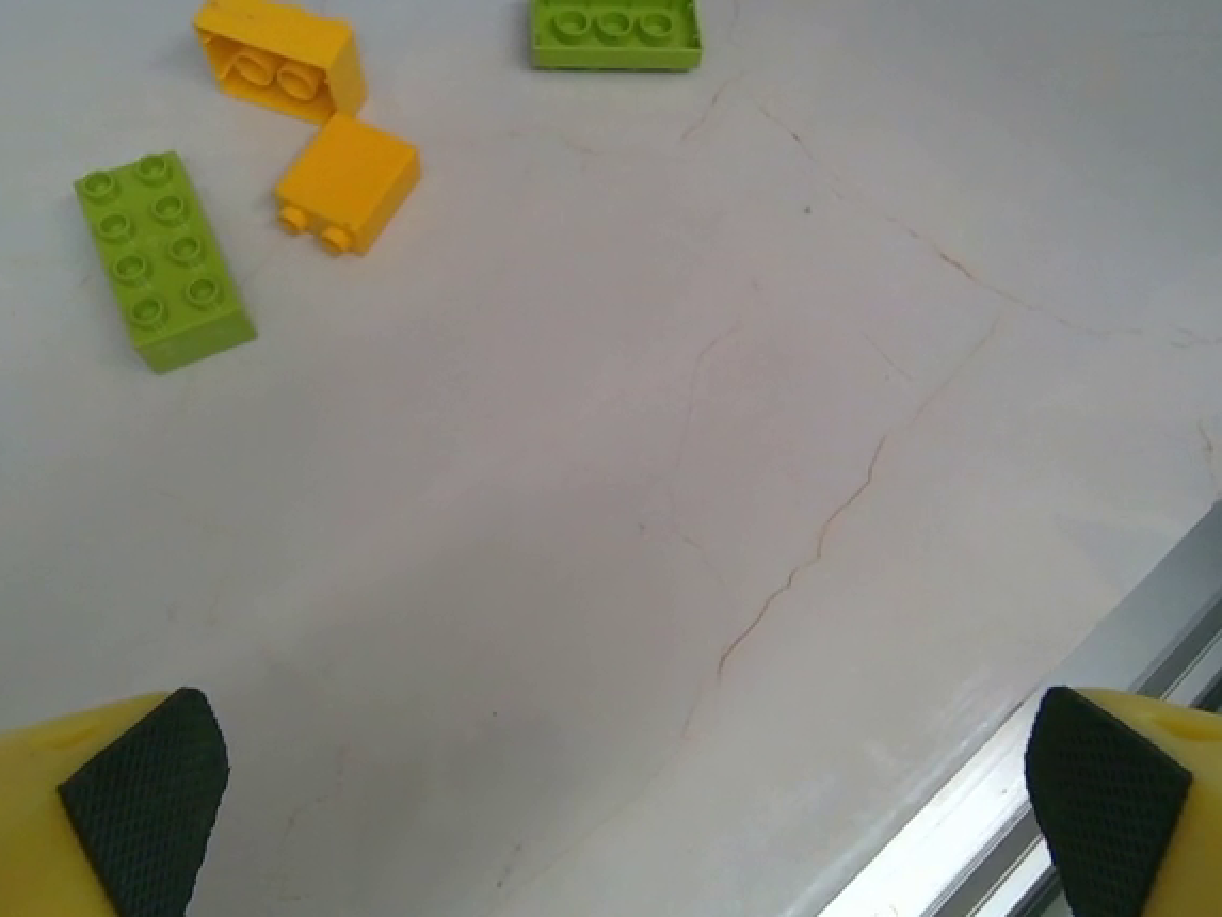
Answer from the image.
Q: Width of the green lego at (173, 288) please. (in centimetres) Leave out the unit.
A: 3.1
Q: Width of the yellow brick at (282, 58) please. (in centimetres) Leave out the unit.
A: 3.7
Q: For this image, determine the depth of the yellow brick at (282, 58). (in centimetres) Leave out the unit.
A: 27.8
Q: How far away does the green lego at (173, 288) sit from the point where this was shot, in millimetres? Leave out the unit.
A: 245
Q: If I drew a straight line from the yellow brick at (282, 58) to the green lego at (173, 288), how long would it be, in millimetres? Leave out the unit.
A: 91
